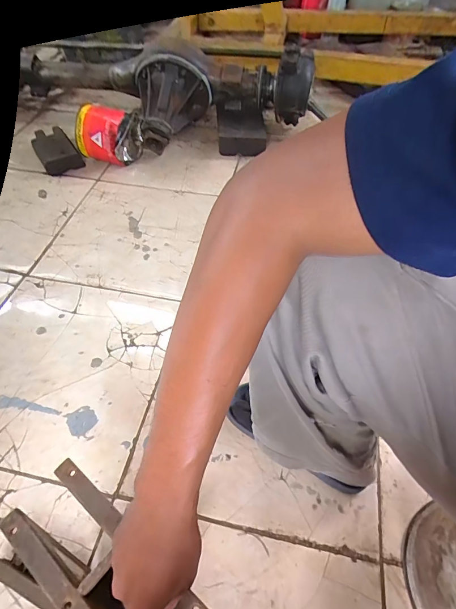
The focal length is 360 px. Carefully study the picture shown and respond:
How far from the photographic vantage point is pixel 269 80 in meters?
1.048

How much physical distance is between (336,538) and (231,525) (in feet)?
0.507

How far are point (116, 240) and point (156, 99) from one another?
1.556 feet

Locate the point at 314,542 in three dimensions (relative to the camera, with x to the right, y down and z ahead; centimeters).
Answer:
(12.7, 34.7, 52.7)

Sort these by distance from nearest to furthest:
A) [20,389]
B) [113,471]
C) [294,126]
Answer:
[113,471]
[20,389]
[294,126]

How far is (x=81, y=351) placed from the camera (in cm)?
72.2

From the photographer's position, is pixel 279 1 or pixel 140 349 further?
pixel 279 1

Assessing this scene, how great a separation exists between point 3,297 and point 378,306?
814 mm

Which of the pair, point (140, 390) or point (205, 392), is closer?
point (205, 392)

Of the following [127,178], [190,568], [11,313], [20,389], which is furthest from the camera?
[127,178]

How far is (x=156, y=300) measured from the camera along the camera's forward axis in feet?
2.678

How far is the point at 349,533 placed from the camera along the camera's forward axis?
1.756 ft

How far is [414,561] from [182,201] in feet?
2.990

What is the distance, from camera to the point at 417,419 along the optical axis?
29.2 centimetres

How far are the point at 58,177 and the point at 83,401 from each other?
0.719 metres

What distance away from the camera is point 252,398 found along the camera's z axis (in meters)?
0.421

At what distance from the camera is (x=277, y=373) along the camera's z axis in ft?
1.097

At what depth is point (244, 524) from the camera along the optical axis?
541mm

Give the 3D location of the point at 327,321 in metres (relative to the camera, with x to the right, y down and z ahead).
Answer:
(0.070, 0.012, 0.253)

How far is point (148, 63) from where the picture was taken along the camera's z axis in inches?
39.99

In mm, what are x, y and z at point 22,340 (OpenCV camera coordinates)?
(-416, 73, 732)

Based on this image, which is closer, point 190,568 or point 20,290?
point 190,568

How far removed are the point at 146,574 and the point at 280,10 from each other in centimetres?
146.8
